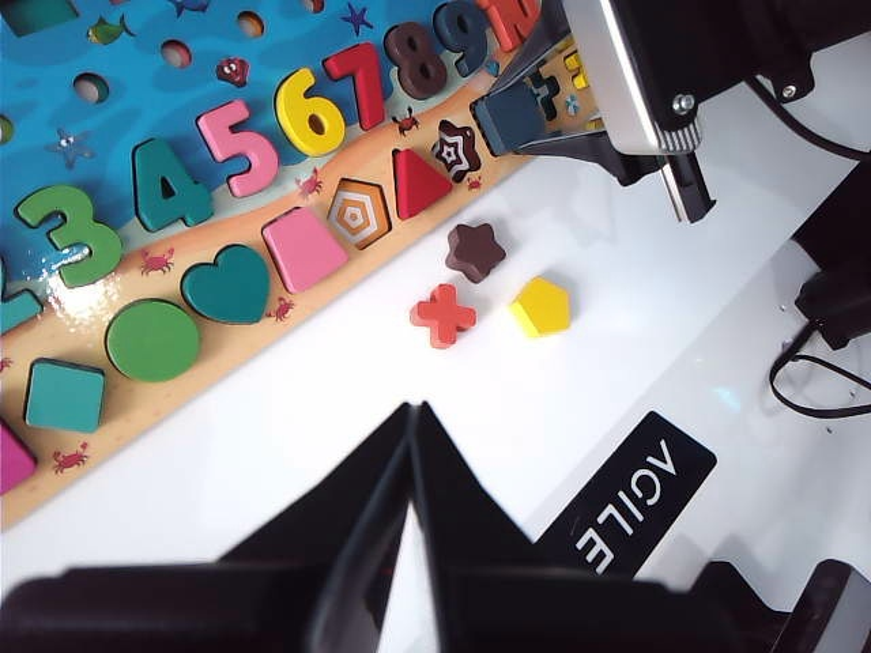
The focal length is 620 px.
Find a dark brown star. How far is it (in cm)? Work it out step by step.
Pixel: (477, 252)
Opposite edges: (452, 230), (492, 267)
Span in pixels = sqrt((492 - 452)^2 + (267 - 230)^2) = 54 px
Actual span ≈ 2.7 cm
Distance = focal length * actual span / span in pixels = 620 * 2.7 / 54 = 31.0 cm
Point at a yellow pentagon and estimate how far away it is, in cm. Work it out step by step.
Pixel: (542, 312)
Opposite edges: (528, 283), (557, 331)
Span in pixels = sqrt((557 - 528)^2 + (331 - 283)^2) = 56 px
Actual span ≈ 2.9 cm
Distance = focal length * actual span / span in pixels = 620 * 2.9 / 56 = 32.1 cm
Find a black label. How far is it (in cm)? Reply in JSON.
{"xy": [618, 517], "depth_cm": 36.4}
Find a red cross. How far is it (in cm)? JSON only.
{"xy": [440, 313], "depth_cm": 29.6}
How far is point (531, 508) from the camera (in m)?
0.318
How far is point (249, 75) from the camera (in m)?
0.253
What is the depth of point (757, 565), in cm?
40.1
